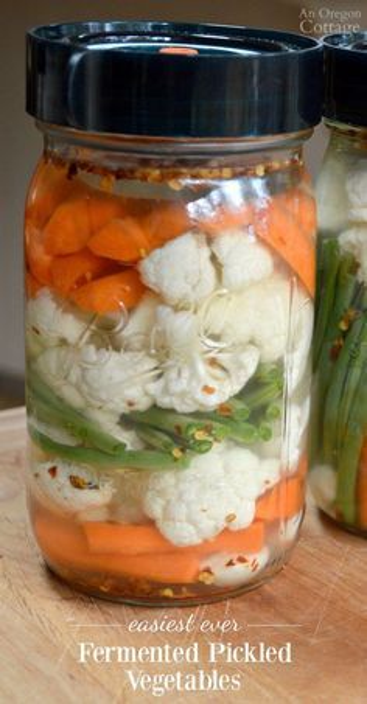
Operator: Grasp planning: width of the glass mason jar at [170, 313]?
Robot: 0.090 meters
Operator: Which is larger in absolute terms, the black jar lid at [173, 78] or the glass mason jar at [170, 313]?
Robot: The glass mason jar
